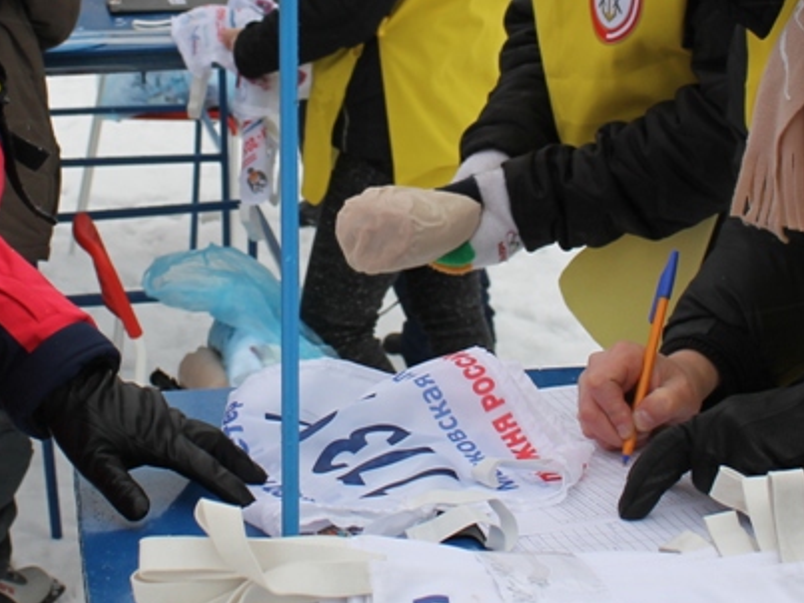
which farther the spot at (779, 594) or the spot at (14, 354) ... the spot at (14, 354)
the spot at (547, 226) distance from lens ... 1.79 m
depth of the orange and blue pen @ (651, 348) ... 1.46 m
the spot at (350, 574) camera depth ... 1.14 m
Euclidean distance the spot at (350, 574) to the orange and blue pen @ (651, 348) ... 0.40 m
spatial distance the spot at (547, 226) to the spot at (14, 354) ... 0.54 m
